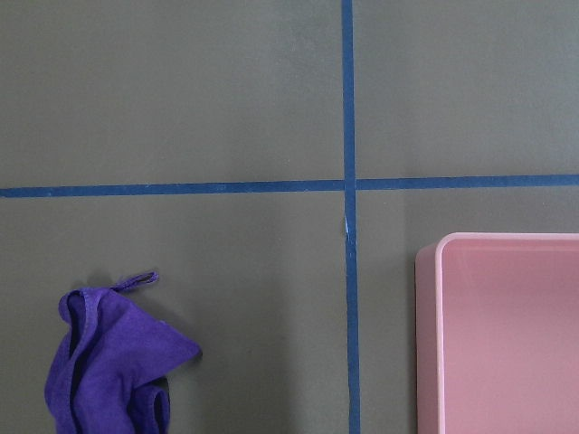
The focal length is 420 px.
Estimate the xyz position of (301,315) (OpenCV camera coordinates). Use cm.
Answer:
(1.1, 9.1, 38.0)

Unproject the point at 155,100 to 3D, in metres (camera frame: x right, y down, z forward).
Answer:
(-0.130, -0.111, 0.403)

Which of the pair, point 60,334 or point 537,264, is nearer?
point 537,264

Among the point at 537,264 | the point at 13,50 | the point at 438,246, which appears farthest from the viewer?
the point at 13,50

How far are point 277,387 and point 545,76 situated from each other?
373mm

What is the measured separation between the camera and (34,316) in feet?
1.310

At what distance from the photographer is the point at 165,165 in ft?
1.307

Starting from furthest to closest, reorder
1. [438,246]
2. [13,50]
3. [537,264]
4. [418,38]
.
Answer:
[13,50] → [418,38] → [537,264] → [438,246]

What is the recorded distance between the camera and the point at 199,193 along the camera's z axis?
39.4 centimetres

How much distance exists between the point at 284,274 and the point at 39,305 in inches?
9.38

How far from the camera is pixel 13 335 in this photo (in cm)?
40.0

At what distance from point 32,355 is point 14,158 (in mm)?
192

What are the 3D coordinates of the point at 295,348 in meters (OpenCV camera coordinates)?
(0.005, 0.121, 0.379)

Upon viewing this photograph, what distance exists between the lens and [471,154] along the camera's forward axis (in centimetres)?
37.8

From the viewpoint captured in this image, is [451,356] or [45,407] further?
[45,407]

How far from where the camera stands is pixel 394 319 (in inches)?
14.71

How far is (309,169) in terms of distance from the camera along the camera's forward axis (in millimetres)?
388

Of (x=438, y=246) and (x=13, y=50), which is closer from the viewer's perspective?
(x=438, y=246)

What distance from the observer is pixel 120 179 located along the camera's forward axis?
40.1cm

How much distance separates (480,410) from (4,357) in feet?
1.452

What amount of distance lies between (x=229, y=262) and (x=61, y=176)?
18.5 cm

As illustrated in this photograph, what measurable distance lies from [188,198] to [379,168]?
7.11 inches

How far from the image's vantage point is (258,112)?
1.296ft
